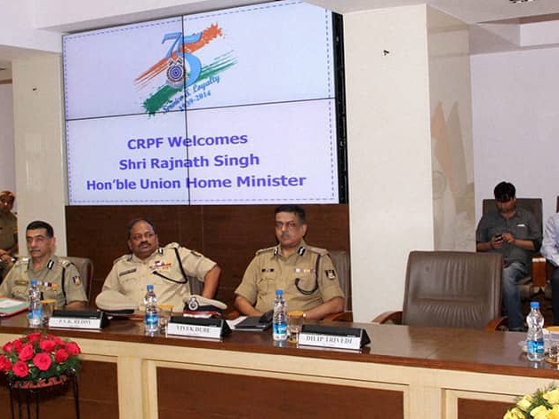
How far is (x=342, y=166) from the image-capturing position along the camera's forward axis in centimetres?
554

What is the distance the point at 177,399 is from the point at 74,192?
3.54 metres

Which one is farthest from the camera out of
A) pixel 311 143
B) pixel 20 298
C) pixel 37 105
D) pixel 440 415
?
pixel 37 105

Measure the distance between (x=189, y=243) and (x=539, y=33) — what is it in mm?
3681

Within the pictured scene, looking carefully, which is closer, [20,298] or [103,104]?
[20,298]

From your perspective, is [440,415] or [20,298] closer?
[440,415]

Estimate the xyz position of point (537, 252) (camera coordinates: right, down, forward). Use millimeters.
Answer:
(2016, 337, 6488)

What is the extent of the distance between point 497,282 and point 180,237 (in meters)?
2.73

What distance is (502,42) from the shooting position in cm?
721

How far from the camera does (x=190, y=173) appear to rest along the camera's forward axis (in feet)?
20.2

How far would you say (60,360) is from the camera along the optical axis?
11.0 feet

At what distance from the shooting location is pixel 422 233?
17.2ft

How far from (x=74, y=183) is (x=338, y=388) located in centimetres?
410

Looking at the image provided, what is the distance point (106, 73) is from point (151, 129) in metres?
0.62

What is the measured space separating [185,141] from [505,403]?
385 cm

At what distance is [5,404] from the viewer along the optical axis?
3.86 meters

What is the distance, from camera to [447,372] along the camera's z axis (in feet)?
9.54

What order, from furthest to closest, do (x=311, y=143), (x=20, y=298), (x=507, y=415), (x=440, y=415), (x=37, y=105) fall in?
1. (x=37, y=105)
2. (x=311, y=143)
3. (x=20, y=298)
4. (x=440, y=415)
5. (x=507, y=415)

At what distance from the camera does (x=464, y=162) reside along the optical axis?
18.8 feet

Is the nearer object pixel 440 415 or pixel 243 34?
pixel 440 415

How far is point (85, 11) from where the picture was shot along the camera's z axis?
6.25 meters

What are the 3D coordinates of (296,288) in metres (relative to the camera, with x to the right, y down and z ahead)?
(0.09, 0.44, 4.64)

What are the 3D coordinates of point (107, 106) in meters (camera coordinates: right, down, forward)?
(-1.35, -0.81, 6.49)
